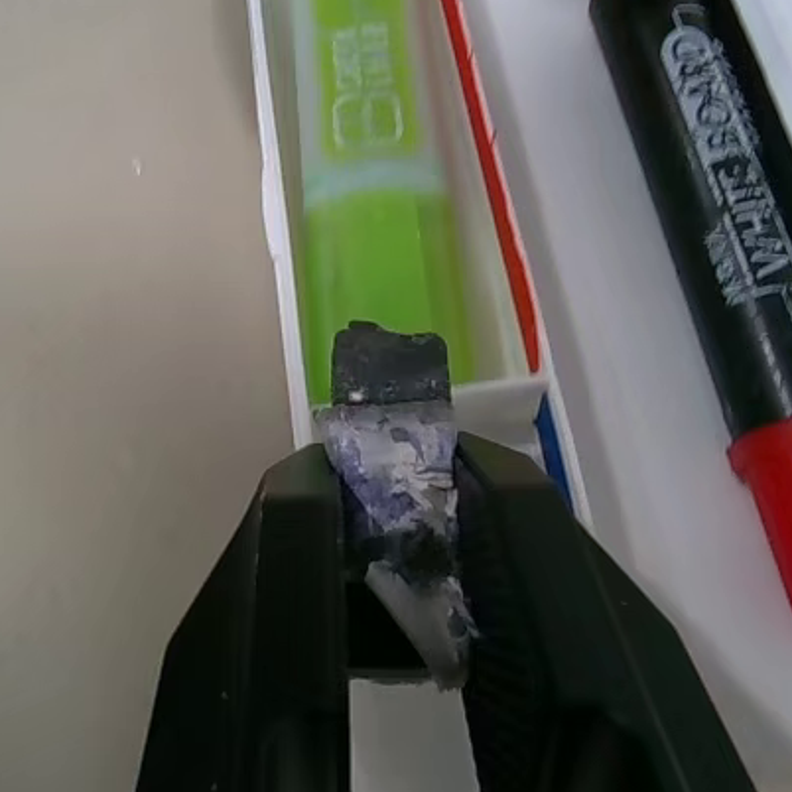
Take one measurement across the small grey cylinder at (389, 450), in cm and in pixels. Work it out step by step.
Actual size: about 3.8 cm
Endpoints: (373, 324), (414, 647)
Size in pixels = sqrt((414 - 373)^2 + (647 - 324)^2) = 326 px
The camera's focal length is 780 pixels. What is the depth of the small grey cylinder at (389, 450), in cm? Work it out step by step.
Depth = focal length * actual size / size in pixels = 780 * 3.8 / 326 = 9.1 cm
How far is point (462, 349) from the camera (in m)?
0.119
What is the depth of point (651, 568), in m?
0.115
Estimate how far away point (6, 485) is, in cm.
13.1
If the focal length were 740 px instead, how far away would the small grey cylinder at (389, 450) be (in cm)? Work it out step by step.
Depth = focal length * actual size / size in pixels = 740 * 3.8 / 326 = 8.6 cm
